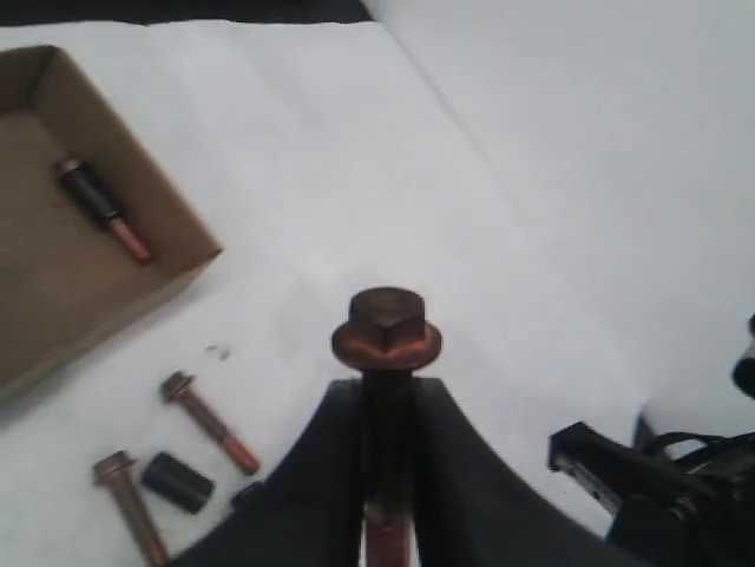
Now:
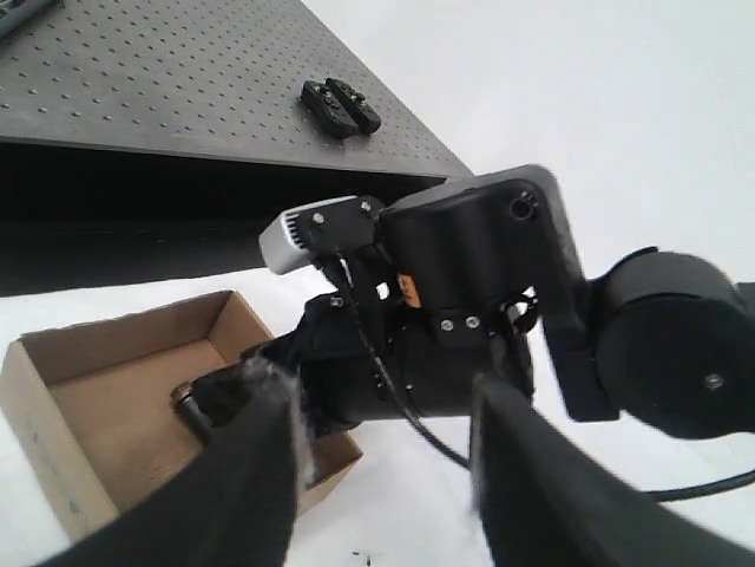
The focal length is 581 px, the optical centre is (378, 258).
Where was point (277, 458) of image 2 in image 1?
on the gripper
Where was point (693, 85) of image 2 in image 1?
out of view
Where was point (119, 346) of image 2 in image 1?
out of view
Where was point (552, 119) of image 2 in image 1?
out of view
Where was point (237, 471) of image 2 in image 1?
on the gripper
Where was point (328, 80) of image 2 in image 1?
out of view
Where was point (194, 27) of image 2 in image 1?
out of view
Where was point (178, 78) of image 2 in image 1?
out of view
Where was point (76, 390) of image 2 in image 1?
out of view
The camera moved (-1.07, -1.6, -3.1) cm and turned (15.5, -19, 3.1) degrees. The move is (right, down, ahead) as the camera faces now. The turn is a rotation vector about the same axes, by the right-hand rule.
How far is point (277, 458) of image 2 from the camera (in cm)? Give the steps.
Same point in image 1: it moves with the camera, so can't triangulate
Depth by eye ≈ 9.7 cm
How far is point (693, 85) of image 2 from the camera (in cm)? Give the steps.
Same point in image 1: out of view, so can't triangulate
Depth by eye ≈ 66.4 cm
